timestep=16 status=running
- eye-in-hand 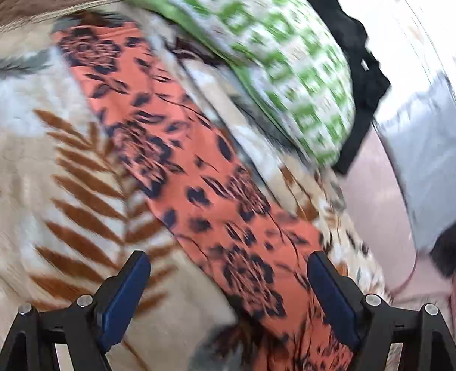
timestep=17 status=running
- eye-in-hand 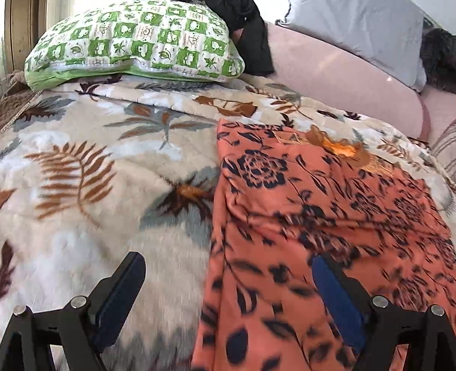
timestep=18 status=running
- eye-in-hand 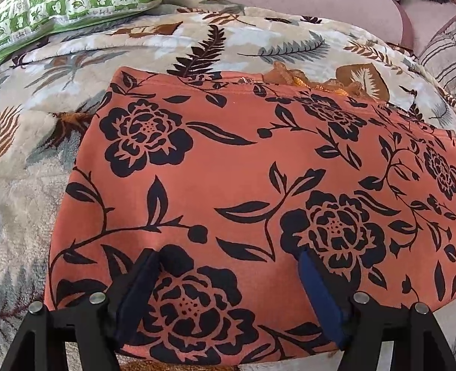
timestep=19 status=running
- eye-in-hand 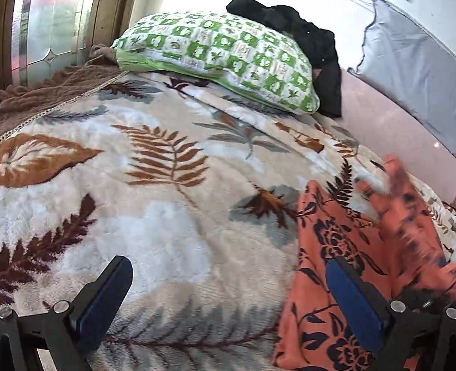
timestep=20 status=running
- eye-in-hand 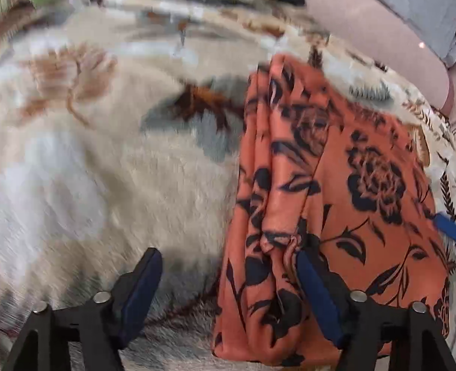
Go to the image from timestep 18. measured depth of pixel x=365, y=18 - 44 cm.
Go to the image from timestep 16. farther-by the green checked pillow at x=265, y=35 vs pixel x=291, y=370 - 12 cm.
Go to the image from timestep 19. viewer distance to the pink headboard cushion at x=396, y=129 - 57 cm.
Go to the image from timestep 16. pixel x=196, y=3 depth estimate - 25 cm.
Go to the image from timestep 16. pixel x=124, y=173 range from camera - 17 cm.
